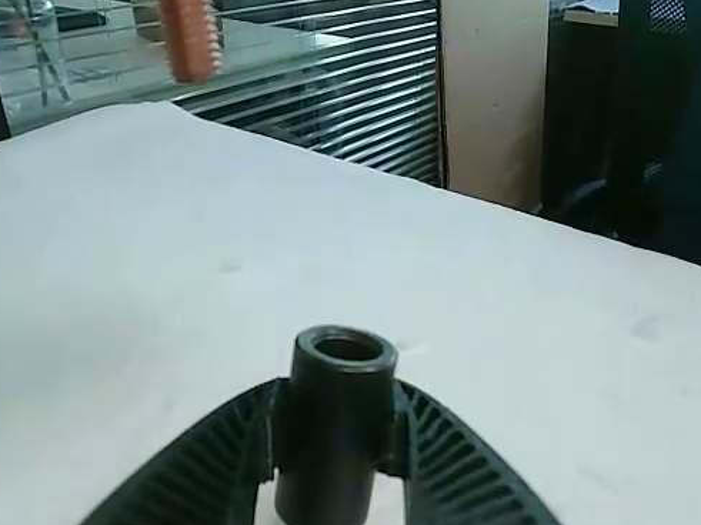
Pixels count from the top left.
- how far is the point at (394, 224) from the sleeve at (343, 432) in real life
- 0.407 m
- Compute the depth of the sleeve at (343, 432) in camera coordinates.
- 0.133 m
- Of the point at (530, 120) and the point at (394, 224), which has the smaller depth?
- the point at (394, 224)
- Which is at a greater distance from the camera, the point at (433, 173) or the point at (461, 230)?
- the point at (433, 173)
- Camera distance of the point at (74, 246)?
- 0.495 m
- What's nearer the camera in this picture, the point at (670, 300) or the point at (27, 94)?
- the point at (670, 300)
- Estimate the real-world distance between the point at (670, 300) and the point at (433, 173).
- 1.288 m
